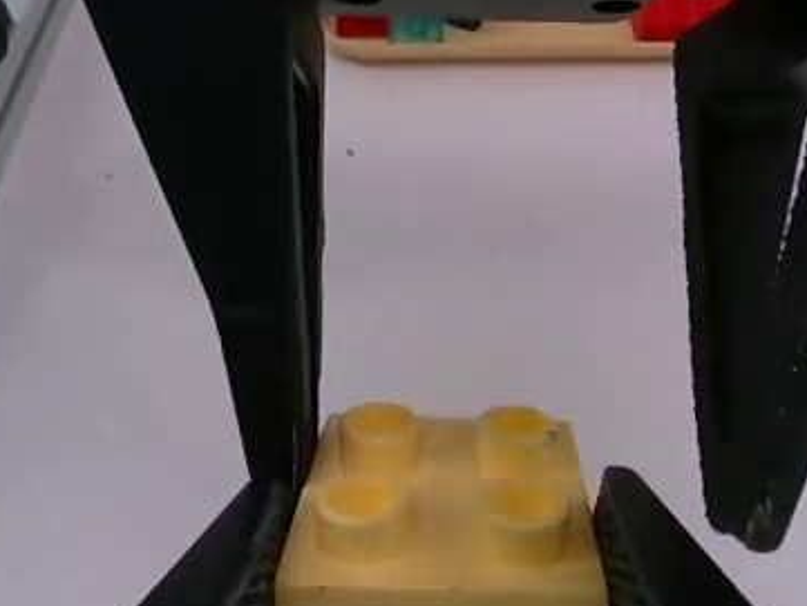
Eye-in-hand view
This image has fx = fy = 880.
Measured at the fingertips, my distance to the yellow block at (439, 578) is 1.5 centimetres.
